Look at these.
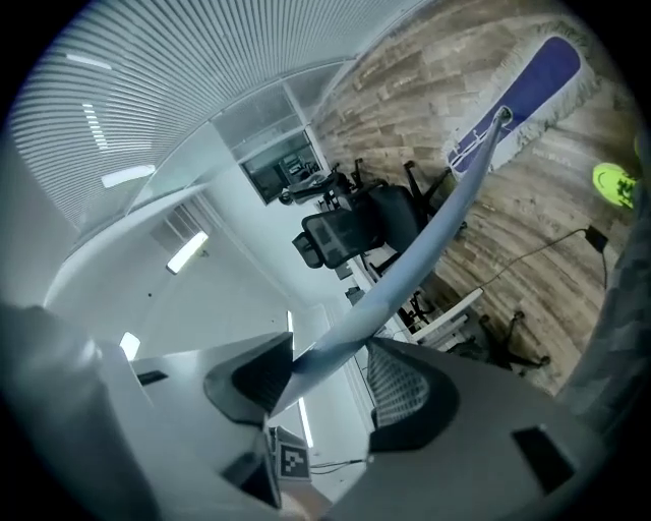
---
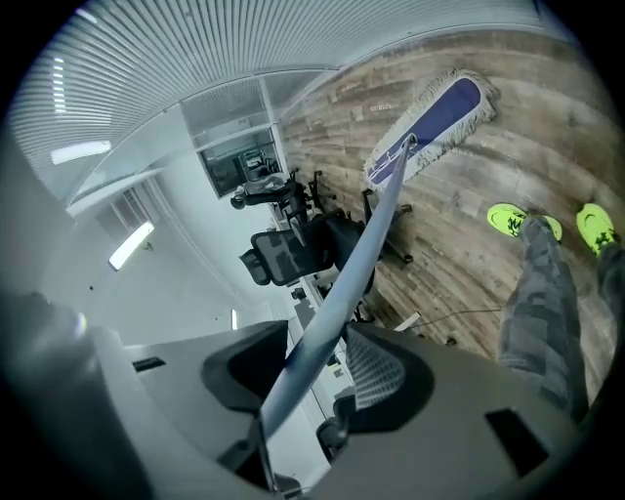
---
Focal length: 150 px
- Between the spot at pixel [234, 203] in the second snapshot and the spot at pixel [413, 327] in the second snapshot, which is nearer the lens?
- The spot at pixel [413, 327] in the second snapshot
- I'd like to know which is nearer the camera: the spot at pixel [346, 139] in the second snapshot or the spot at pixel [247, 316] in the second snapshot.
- The spot at pixel [346, 139] in the second snapshot
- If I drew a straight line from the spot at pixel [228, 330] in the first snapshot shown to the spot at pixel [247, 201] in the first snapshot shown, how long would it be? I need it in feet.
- Roughly 10.0ft
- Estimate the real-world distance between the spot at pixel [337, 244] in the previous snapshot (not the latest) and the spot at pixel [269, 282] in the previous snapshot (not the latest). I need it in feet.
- Roughly 13.6ft
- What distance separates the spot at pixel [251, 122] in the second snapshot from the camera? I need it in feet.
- Roughly 8.1ft
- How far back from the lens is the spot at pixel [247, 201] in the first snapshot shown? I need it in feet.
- Roughly 11.3ft
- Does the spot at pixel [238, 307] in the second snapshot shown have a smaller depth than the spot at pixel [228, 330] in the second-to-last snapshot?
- No
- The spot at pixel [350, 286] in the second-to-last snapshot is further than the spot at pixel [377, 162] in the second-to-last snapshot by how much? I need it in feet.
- Roughly 13.8ft
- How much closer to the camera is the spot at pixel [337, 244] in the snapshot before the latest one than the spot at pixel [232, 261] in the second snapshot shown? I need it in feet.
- 8.9ft
